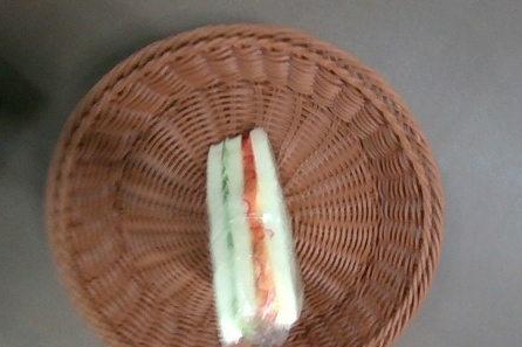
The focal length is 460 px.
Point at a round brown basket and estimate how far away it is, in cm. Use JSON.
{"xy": [361, 182], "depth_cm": 37.4}
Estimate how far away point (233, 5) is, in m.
0.34
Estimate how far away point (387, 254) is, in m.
0.38
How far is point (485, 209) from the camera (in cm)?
39.0
